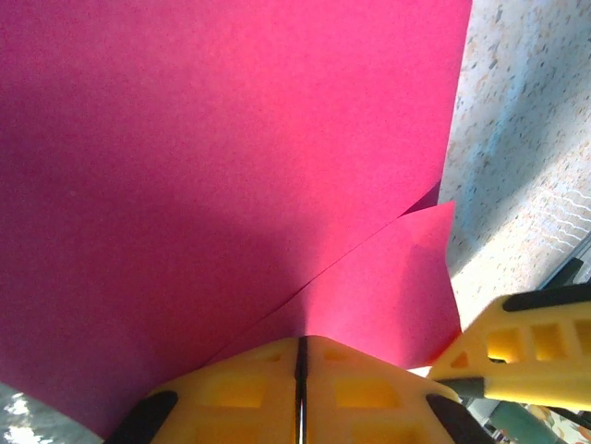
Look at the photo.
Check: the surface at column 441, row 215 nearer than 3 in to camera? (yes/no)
No.
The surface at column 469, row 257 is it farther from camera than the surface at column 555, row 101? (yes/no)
Yes.
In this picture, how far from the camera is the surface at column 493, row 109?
4.0 in.
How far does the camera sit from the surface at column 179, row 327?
2.6 in.
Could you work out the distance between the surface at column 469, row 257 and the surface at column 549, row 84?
2.8 in.
